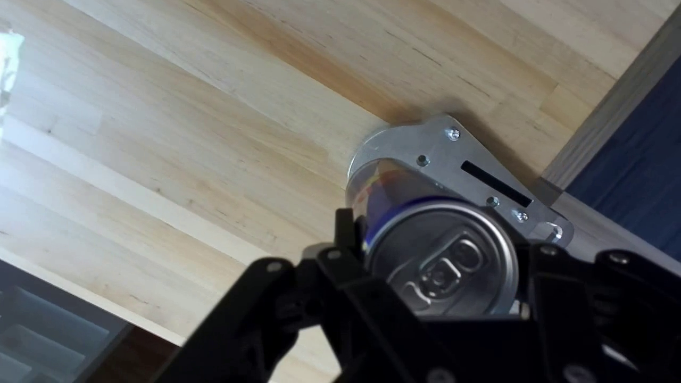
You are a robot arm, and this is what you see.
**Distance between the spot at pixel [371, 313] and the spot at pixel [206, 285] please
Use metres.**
0.528 metres.

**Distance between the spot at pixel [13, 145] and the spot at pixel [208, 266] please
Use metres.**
0.300 metres.

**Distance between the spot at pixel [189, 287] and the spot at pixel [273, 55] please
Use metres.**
0.351 metres.

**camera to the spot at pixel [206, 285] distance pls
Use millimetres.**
566 millimetres.

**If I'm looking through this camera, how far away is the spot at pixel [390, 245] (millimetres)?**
129 millimetres.

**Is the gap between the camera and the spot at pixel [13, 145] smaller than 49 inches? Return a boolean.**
True

